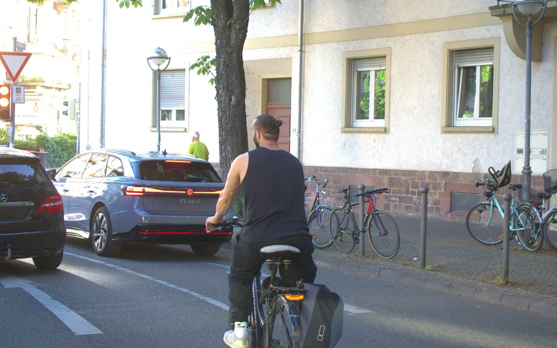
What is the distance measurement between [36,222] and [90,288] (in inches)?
53.4

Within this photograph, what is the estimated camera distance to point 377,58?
22.3m

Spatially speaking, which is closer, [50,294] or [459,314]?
[459,314]

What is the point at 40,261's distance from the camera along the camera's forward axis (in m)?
12.9

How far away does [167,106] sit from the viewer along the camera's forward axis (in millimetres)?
23639

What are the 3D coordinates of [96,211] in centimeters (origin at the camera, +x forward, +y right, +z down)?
(1477, -265, 54)

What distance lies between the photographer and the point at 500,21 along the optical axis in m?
19.3

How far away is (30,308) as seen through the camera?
386 inches

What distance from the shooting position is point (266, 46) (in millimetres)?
24707

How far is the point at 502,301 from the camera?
1081cm

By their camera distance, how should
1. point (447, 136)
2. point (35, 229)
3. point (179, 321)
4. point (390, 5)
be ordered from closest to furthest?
point (179, 321)
point (35, 229)
point (447, 136)
point (390, 5)

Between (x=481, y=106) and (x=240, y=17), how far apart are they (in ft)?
16.8

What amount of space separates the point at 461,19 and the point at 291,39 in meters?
5.19

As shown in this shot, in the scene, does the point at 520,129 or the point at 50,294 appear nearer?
the point at 50,294

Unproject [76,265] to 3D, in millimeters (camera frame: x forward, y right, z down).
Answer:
(13160, -2619, 1181)

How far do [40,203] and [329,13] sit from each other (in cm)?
1241

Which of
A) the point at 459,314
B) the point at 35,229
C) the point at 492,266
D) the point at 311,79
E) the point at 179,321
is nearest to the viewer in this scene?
the point at 179,321

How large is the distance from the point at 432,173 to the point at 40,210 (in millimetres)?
10613

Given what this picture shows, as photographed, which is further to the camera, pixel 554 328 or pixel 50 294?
pixel 50 294

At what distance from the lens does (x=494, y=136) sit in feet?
63.5

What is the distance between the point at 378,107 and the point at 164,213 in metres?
9.38

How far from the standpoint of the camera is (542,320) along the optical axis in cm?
992

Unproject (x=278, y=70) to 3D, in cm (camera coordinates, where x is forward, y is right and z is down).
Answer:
(2493, 0, -253)
